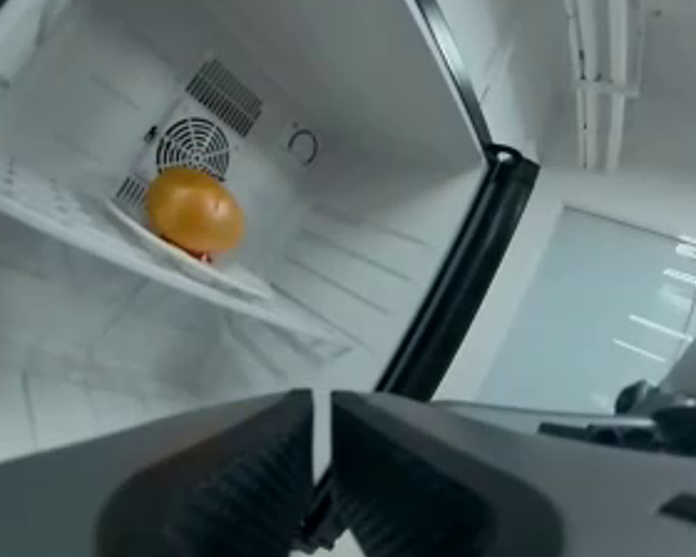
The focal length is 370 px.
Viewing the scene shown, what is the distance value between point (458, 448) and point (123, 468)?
0.066 m

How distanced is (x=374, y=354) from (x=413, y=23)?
305 millimetres

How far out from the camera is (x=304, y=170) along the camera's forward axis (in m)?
0.478

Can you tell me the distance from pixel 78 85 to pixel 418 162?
36.5 cm

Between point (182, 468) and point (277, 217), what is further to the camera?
point (277, 217)

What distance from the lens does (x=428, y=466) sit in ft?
0.249

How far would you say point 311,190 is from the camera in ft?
1.612

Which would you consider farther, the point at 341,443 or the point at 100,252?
the point at 100,252

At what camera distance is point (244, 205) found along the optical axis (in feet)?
1.419

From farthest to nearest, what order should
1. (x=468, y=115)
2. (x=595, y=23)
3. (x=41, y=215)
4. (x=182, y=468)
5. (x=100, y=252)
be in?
(x=595, y=23), (x=468, y=115), (x=100, y=252), (x=41, y=215), (x=182, y=468)

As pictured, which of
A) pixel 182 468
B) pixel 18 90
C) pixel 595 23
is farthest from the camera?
pixel 595 23

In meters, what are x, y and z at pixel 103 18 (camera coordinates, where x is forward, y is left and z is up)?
(0.237, 0.214, 0.218)

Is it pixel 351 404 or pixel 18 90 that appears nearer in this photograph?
pixel 351 404

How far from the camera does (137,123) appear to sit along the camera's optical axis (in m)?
0.304

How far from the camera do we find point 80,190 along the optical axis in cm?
29.1

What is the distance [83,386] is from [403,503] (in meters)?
0.372

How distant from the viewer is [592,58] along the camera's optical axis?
176.7 centimetres

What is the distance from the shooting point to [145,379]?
1.353ft

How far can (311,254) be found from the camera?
468 mm

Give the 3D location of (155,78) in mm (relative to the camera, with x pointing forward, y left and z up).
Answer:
(296, 184, 186)

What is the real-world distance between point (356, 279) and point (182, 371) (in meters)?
0.254

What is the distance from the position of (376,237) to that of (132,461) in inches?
14.92

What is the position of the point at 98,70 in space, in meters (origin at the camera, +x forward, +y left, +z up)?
(0.257, 0.222, 0.176)
